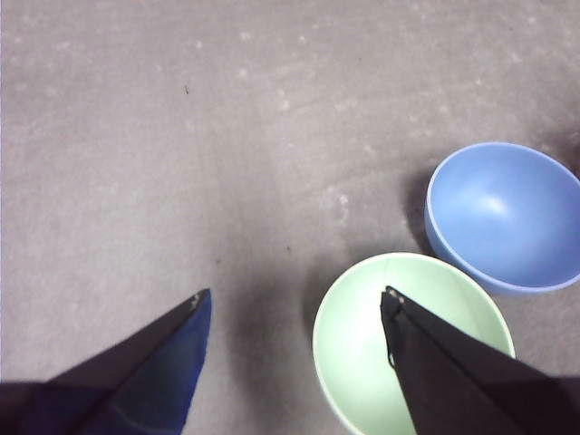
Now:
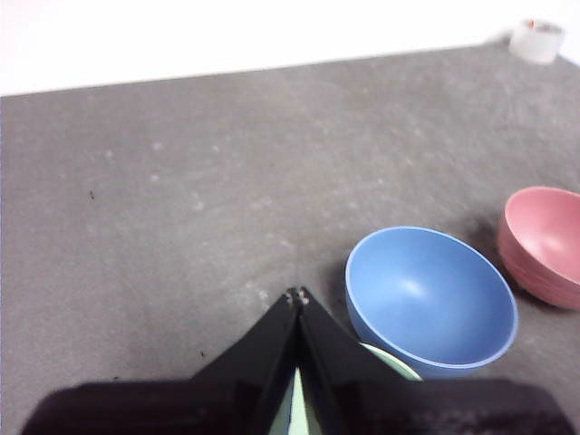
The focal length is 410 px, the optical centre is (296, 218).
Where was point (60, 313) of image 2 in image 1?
[169, 202]
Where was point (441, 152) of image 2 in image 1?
[556, 47]
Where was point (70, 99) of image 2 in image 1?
out of view
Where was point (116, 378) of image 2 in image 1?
[218, 261]
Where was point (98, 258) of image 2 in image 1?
[196, 154]
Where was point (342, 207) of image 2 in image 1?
[431, 112]
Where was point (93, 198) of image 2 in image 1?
[188, 93]
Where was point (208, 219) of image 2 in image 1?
[294, 120]
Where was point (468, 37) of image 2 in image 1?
out of view
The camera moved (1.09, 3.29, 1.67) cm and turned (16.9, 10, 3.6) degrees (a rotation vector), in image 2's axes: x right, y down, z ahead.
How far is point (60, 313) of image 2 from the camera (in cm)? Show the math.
In image 1: (169, 202)
Lens distortion: small
Corrected for the turn = (169, 202) rotated by (-16.9, -10, -3.6) degrees = (81, 341)
Shift in y = 341 - 313 = 28 px
Pixels from centre = 341 - 218 = 123 px
Depth = (focal length × move down - pixels from centre × move ahead) / shift = (410 × 3.29 - 123 × 1.67) / 28 = (1348.9 - 205.41) / 28 = 1143.49 / 28 = 40.8 cm
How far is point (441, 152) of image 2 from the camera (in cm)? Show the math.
In image 1: (556, 47)
Lens distortion: small
Corrected for the turn = (556, 47) rotated by (-16.9, -10, -3.6) degrees = (444, 174)
Shift in y = 174 - 152 = 22 px
Pixels from centre = 174 - 218 = -44 px
Depth = (focal length × move down - pixels from centre × move ahead) / shift = (410 × 3.29 - (-44) × 1.67) / 22 = (1348.9 - (-73.48)) / 22 = 1422.38 / 22 = 64.7 cm
